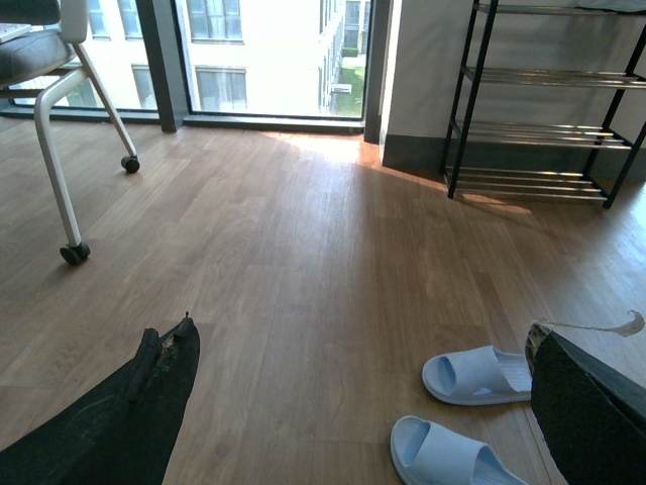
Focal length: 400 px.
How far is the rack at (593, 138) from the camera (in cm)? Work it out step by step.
True span ≈ 50.8 cm
Opposite edges: (454, 97), (616, 110)
Span in the image = √((616 - 454)² + (110 - 97)²) = 163 px
Depth = focal length · true span / span in the image = 400 · 50.8 / 163 = 124.7 cm
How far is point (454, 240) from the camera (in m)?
1.046
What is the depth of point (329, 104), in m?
1.784
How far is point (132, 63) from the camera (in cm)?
170.2
